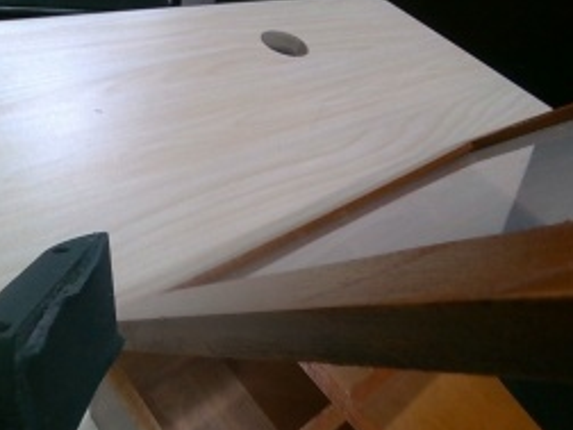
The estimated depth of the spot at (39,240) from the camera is 25 centimetres.
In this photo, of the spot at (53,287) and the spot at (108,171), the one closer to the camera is the spot at (53,287).
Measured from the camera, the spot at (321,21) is 56 centimetres away.
